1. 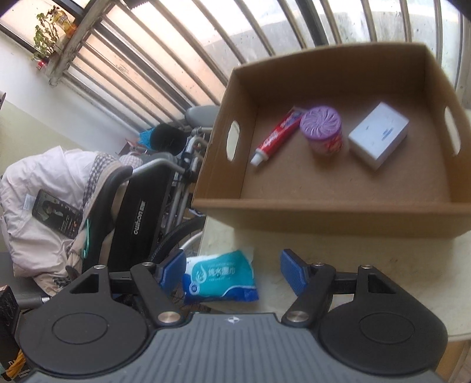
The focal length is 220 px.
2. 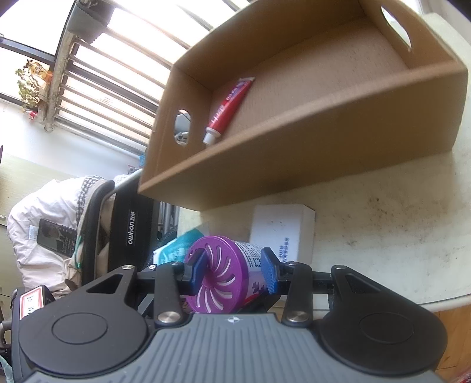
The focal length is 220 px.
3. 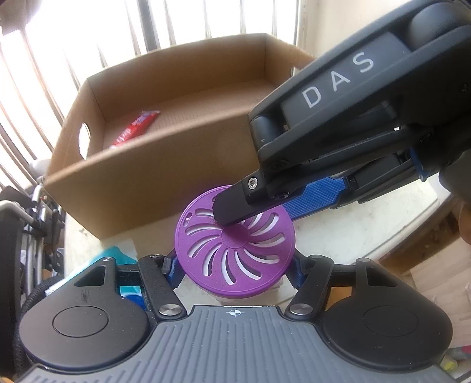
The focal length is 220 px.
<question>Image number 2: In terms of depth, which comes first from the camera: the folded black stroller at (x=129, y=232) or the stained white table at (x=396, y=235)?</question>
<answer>The stained white table.</answer>
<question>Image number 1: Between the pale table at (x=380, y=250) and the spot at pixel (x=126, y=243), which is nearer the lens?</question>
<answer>The pale table at (x=380, y=250).</answer>
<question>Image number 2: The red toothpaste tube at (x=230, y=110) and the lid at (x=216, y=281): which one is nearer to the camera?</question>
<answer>The lid.</answer>
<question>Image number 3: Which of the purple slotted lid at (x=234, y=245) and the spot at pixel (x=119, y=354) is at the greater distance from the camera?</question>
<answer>The purple slotted lid at (x=234, y=245).</answer>
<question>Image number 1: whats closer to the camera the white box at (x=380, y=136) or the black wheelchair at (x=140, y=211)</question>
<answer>The white box.</answer>
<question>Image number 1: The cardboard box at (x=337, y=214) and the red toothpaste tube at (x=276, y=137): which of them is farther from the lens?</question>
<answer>The red toothpaste tube.</answer>
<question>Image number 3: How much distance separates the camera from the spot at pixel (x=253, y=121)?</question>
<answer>8.0 cm.</answer>
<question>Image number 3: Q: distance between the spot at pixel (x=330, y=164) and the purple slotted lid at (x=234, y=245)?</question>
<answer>6.8 cm.</answer>
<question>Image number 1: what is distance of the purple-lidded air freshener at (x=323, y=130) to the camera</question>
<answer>29.5 cm.</answer>
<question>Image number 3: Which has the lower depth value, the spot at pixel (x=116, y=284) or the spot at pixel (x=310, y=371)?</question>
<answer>The spot at pixel (x=310, y=371).</answer>
